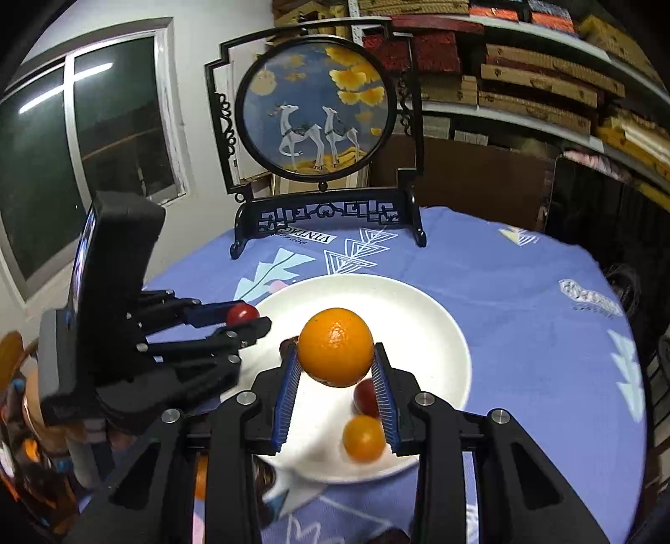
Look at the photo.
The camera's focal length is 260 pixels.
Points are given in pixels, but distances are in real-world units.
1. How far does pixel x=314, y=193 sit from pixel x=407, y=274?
Approximately 25 centimeters
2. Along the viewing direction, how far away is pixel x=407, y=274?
Approximately 40 centimeters
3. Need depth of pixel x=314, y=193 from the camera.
Approximately 49 centimeters
